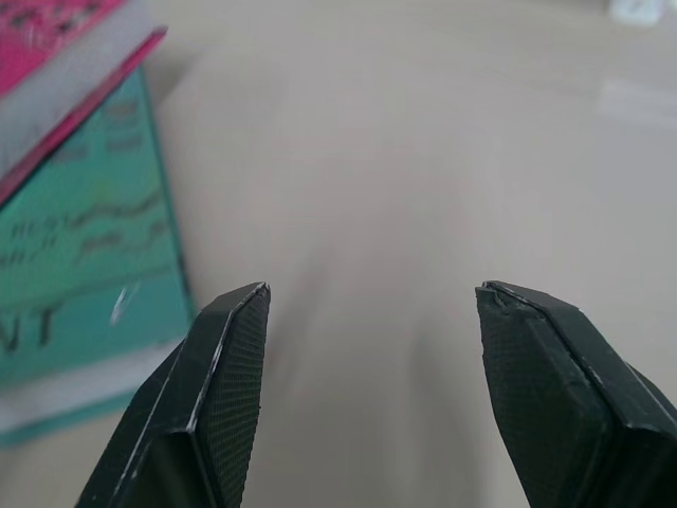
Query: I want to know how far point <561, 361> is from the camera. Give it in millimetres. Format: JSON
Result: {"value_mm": 65}
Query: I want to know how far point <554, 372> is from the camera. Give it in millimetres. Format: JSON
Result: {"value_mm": 65}
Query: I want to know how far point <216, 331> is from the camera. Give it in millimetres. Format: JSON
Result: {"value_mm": 73}
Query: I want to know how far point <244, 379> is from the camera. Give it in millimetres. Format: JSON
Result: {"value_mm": 78}
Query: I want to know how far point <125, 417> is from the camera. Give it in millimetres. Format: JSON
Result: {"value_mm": 61}
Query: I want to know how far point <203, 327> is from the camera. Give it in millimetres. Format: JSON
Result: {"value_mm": 74}
